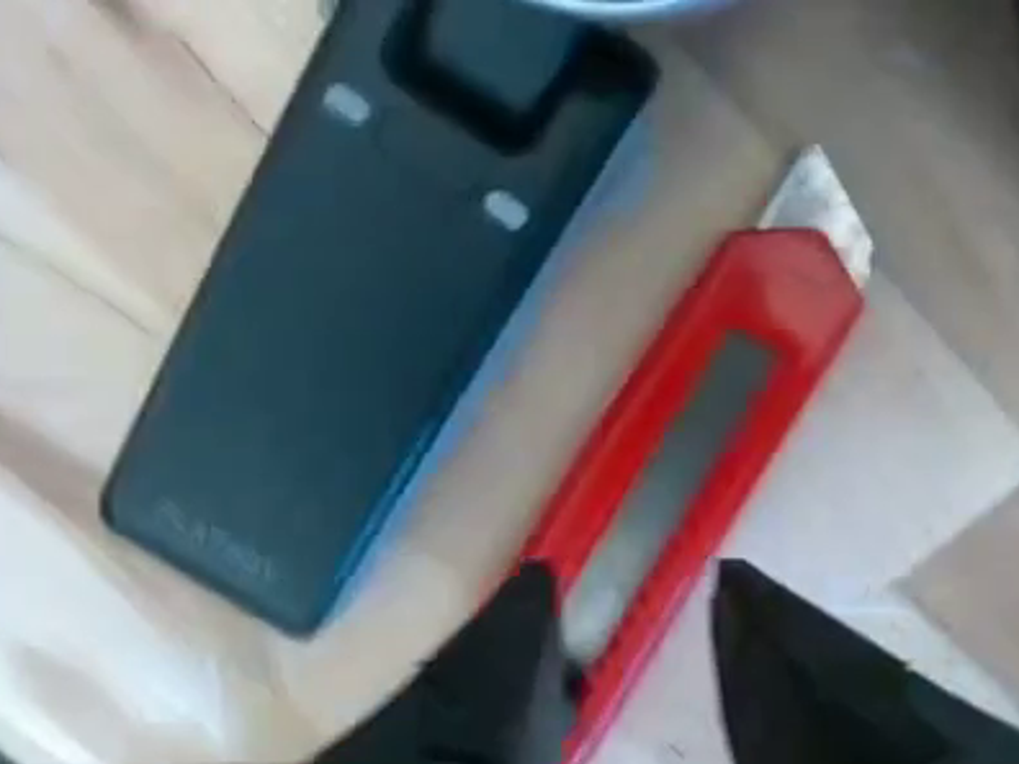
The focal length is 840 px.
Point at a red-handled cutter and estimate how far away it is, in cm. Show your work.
Location: (688, 436)
Opposite edges: (601, 421), (739, 505)
Size in pixels = √((739 - 601)² + (505 - 421)²) = 162 px
Physical size ≈ 2.6 cm
Distance from the camera = focal length · physical size / size in pixels = 840 · 2.6 / 162 = 13.5 cm
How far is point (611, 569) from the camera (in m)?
0.138
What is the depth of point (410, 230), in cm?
12.1
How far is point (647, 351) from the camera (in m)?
0.133
